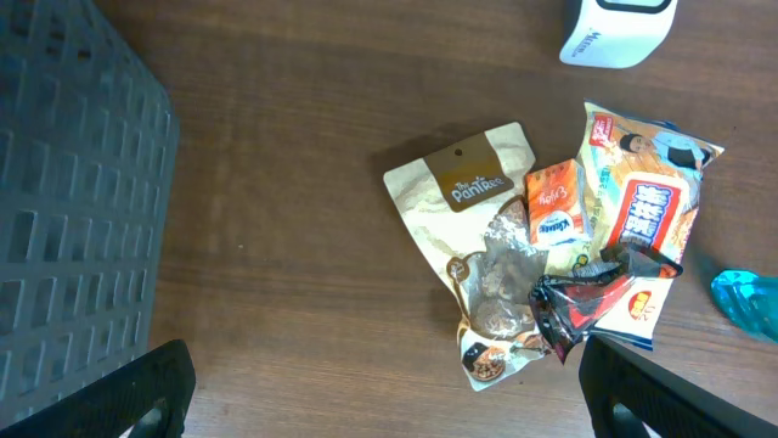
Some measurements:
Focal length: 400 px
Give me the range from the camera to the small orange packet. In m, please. 0.351
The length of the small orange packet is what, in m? 0.074
